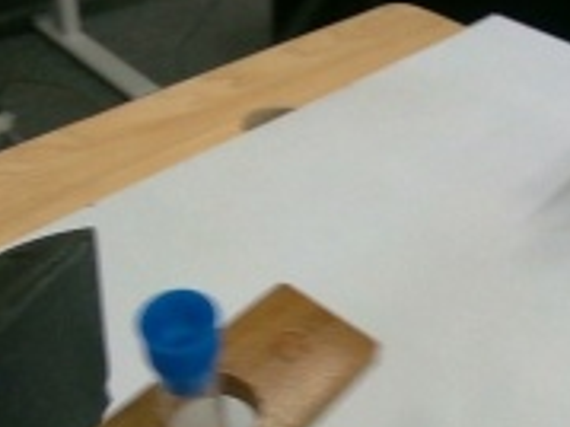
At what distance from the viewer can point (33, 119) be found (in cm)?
153.1

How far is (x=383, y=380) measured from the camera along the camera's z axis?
11.07 inches

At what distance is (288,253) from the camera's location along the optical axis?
0.34 metres

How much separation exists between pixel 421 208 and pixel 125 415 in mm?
244

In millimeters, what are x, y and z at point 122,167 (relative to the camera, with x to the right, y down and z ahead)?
(-94, -27, 418)

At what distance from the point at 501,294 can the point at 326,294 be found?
8.5 cm

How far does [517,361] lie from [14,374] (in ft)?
0.85

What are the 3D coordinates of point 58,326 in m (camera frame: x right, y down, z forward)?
(-0.026, 0.013, 0.083)

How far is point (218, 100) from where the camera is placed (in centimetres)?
48.4

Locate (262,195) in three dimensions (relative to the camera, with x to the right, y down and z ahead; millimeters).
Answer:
(-11, -9, 373)

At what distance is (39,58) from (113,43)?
0.19 m

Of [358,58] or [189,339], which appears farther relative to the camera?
[358,58]

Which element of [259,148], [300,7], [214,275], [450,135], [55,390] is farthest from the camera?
[300,7]

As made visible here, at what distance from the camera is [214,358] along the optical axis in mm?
146

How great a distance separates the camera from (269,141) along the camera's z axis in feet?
1.35

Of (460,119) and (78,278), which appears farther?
(460,119)

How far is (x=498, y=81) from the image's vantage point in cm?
49.5

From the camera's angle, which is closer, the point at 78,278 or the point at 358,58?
the point at 78,278

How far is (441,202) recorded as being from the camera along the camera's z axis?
1.240 feet

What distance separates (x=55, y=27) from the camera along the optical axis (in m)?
1.79

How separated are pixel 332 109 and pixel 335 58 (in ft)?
0.37

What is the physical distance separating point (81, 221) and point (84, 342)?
0.878ft

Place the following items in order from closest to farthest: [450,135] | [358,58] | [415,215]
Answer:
1. [415,215]
2. [450,135]
3. [358,58]
